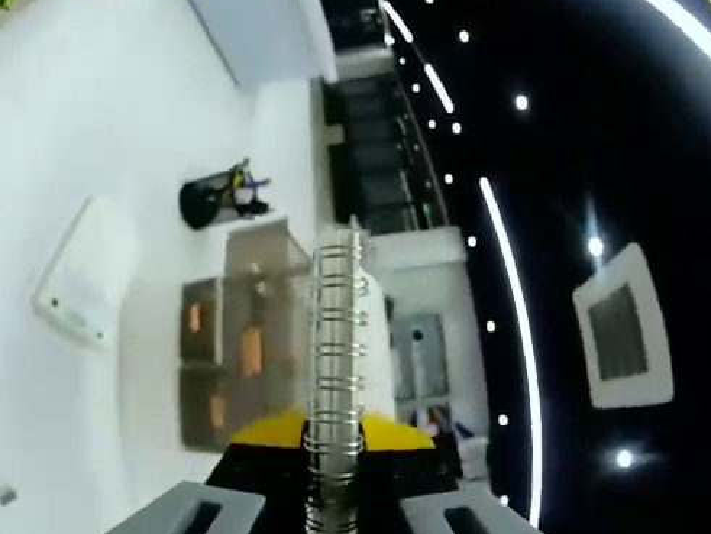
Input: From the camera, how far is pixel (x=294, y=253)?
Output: Somewhere near 10.3 inches.
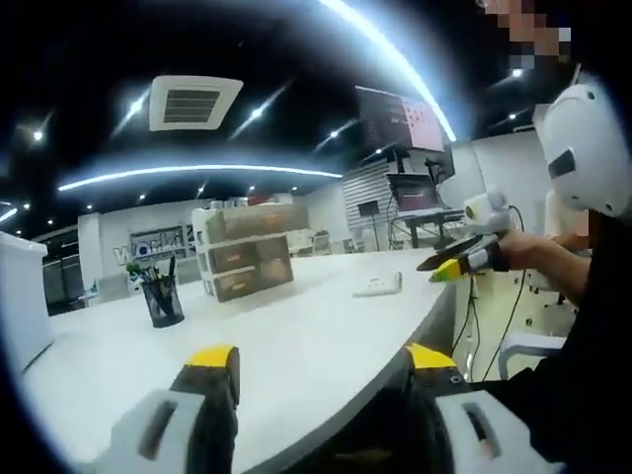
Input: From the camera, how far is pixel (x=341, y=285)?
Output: Somewhere near 18.5 inches.
